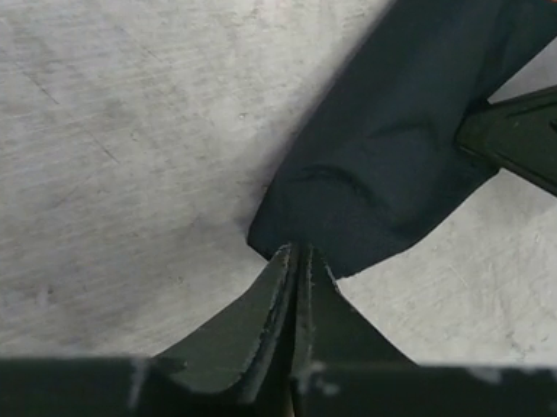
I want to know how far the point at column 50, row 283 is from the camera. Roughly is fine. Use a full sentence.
The point at column 50, row 283 appears at a camera distance of 16 centimeters.
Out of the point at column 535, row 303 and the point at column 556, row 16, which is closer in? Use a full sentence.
Measured from the camera, the closer of the point at column 535, row 303 and the point at column 556, row 16 is the point at column 556, row 16.
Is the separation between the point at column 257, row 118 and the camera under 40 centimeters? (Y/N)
Y.
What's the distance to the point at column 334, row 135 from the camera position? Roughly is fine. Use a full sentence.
The range from the camera to the point at column 334, row 135 is 18 centimeters.
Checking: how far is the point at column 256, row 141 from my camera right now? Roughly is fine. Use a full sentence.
In camera coordinates, the point at column 256, row 141 has a depth of 18 centimeters.
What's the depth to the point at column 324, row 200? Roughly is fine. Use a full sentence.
The depth of the point at column 324, row 200 is 18 centimeters.
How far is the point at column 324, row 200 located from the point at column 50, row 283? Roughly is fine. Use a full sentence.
The distance of the point at column 324, row 200 from the point at column 50, row 283 is about 8 centimeters.
